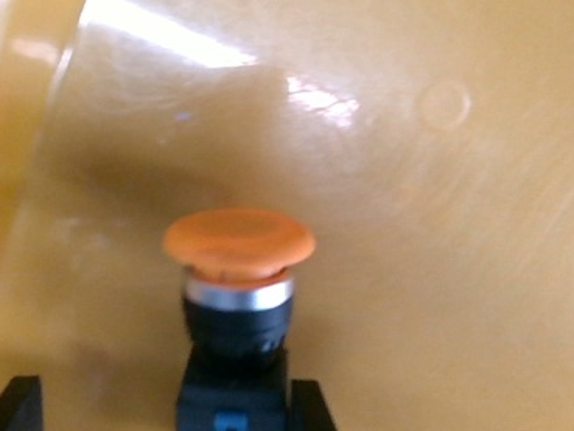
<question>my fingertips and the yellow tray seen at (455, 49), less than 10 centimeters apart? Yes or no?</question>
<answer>No</answer>
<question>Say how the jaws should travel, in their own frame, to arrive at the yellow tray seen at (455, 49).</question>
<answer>The TCP reaches the yellow tray seen at (455, 49) after a tool-frame translation of 8.1 centimeters to the right, 9.8 centimeters up and 1.9 centimeters forward.</answer>
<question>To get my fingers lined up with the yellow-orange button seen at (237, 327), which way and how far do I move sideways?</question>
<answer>Measured sideways from the fingers, the position of the yellow-orange button seen at (237, 327) is 1.8 centimeters to the right.</answer>
